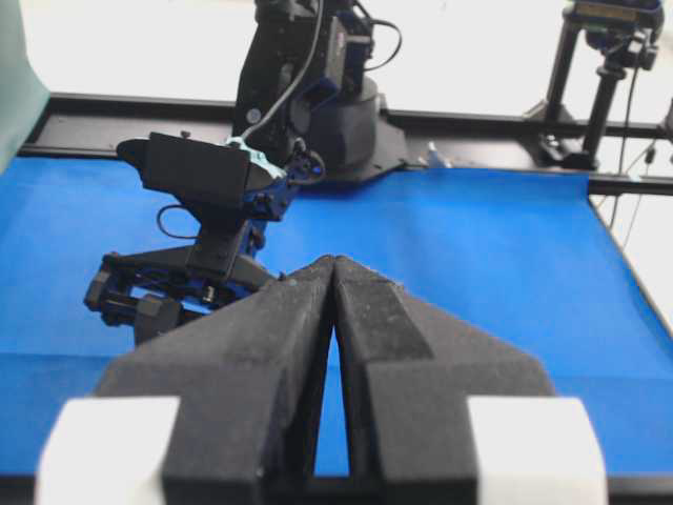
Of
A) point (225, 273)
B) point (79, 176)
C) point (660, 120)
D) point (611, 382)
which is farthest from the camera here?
point (660, 120)

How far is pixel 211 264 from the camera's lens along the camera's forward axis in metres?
0.405

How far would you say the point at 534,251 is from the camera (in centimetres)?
66.3

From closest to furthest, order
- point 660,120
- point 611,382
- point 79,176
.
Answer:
1. point 611,382
2. point 79,176
3. point 660,120

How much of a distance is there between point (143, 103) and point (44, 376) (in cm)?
47.1

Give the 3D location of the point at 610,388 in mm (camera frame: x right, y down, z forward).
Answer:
(224, 110, 523)

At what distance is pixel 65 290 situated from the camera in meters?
0.567

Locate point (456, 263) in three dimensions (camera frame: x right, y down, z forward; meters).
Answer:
(0.126, 0.014, 0.638)

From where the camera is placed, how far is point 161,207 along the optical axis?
0.691 metres

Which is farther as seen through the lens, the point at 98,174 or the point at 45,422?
the point at 98,174

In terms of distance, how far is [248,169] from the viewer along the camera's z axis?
391 millimetres

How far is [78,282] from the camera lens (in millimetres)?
579

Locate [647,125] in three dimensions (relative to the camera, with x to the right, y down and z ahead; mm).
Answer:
(448, -170, 924)

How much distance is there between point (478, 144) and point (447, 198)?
0.158 metres

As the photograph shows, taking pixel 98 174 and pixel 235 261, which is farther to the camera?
pixel 98 174

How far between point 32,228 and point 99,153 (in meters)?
0.152

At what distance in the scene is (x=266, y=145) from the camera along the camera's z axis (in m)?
0.458

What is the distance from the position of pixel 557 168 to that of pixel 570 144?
0.079 meters

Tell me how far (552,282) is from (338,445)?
0.285m

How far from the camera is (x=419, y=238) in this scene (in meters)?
0.670

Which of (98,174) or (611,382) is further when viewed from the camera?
(98,174)

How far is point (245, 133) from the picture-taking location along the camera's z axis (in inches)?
17.92

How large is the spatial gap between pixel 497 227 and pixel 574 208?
0.104 m
